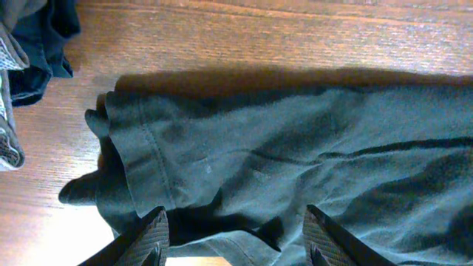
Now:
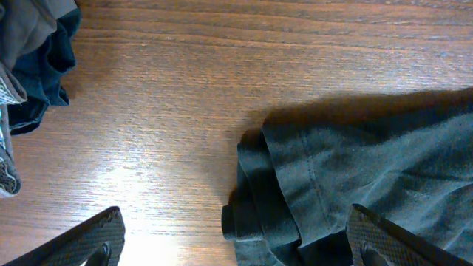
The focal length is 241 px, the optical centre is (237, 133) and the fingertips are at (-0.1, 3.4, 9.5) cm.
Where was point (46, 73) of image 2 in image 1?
[48, 39]
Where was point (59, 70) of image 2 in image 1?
[63, 35]
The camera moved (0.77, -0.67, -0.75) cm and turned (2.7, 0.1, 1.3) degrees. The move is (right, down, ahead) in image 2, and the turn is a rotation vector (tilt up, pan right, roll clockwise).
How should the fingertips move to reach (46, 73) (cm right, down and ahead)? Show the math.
In image 1: (48, 39)
Lens distortion: small
With the camera's turn undone = (48, 39) rotated by (-2.7, -0.1, -1.3) degrees = (49, 56)
Parallax in y = 56 - 73 = -17 px
Pixels from centre = 56 - 133 = -77 px
Depth = (focal length * move down - pixels from centre * move ahead) / parallax = (241 * (-0.67) - (-77) * (-0.75)) / (-17) = (-161.47 - 57.75) / (-17) = -219.22 / (-17) = 12.9 cm
Right of the camera: about -10.4 cm
Down from the camera: about -3.3 cm
Offset = (right, down, depth) - fingertips = (-10.4, -3.3, 12.9) - (-0.1, 3.4, 9.5) = (-10.3, -6.7, 3.4) cm
Between the fingers? no
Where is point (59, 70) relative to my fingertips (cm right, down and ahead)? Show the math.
In image 1: (63, 35)
Lens distortion: small
With the camera's turn undone = (63, 35) rotated by (-2.7, -0.1, -1.3) degrees = (63, 52)
Parallax in y = 52 - 70 = -18 px
Pixels from centre = 52 - 133 = -81 px
Depth = (focal length * move down - pixels from centre * move ahead) / parallax = (241 * (-0.67) - (-81) * (-0.75)) / (-18) = (-161.47 - 60.75) / (-18) = -222.22 / (-18) = 12.3 cm
Right of the camera = (x - centre x) * depth / focal length = (59 - 237) * 12.3 / 241 = -9.1 cm
Down from the camera = (y - centre y) * depth / focal length = (70 - 133) * 12.3 / 241 = -3.2 cm
Offset = (right, down, depth) - fingertips = (-9.1, -3.2, 12.3) - (-0.1, 3.4, 9.5) = (-9.0, -6.6, 2.8) cm
Between the fingers? no
